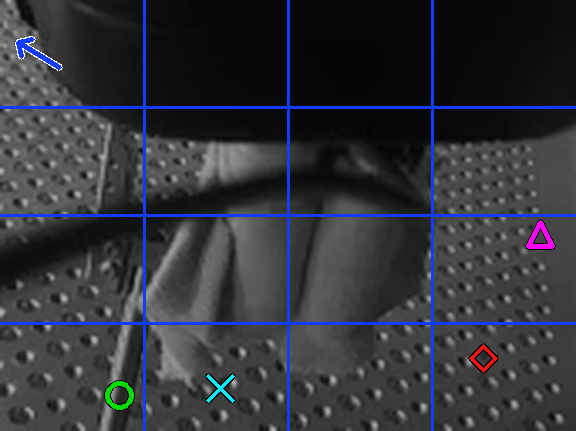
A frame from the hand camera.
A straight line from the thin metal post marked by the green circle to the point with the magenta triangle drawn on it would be 341mm long.
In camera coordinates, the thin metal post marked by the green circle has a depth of 299mm.
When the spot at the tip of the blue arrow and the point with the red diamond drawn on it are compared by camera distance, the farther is the spot at the tip of the blue arrow.
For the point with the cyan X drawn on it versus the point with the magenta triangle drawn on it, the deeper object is the point with the magenta triangle drawn on it.
